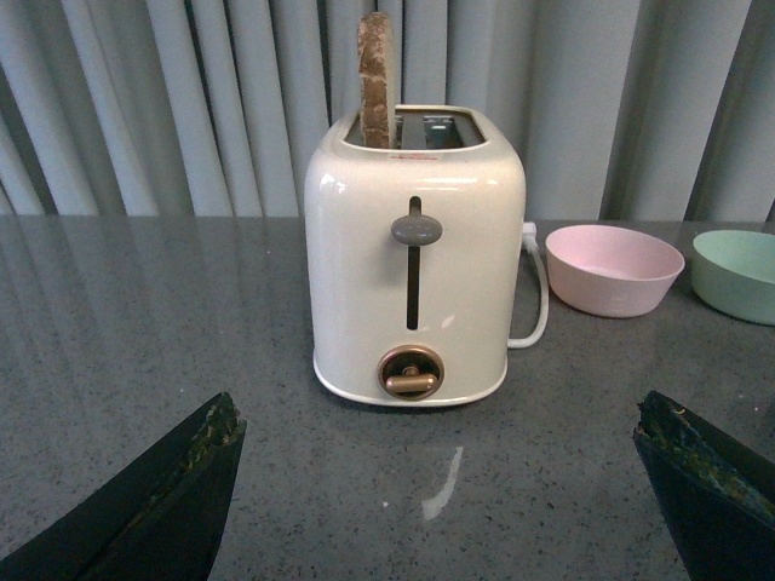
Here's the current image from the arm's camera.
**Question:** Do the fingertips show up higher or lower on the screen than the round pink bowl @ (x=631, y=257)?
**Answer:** In the camera image, the fingertips appear lower than the round pink bowl @ (x=631, y=257).

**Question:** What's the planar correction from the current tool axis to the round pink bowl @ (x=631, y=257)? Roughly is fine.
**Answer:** Go 23 cm to the right and 13 cm down.

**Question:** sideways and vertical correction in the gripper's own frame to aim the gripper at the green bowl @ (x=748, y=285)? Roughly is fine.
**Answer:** Aligning the claw with the green bowl @ (x=748, y=285) in the gripper frame takes 29 cm to the right and 12 cm down.

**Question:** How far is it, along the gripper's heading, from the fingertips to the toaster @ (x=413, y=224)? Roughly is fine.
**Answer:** Approx. 13 cm.

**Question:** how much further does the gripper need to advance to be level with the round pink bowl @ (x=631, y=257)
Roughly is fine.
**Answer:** Around 35 cm forward.

